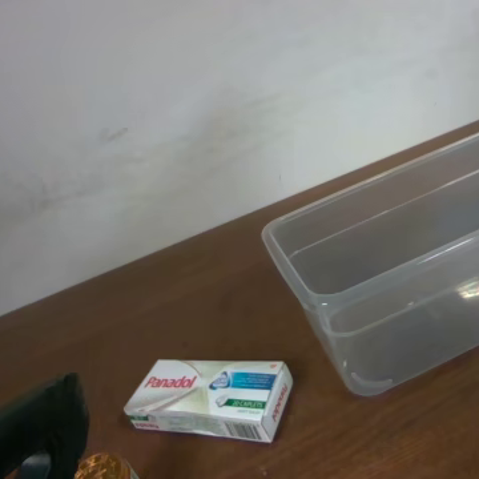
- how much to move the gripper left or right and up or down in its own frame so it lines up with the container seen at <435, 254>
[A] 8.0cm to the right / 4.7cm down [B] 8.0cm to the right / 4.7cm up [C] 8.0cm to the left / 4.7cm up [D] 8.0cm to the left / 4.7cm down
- A
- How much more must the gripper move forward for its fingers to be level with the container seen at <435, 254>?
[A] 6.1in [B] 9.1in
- A
